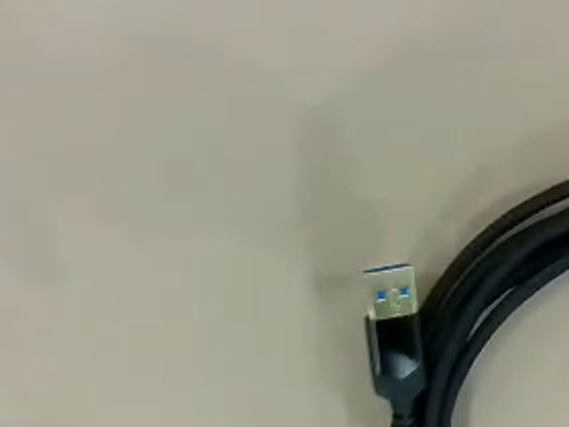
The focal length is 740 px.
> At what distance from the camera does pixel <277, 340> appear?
about 21 centimeters
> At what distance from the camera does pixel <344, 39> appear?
about 20 centimeters
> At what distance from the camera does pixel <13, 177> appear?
about 22 centimeters
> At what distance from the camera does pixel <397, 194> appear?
about 20 centimeters
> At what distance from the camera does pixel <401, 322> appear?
about 18 centimeters
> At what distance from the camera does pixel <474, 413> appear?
about 20 centimeters
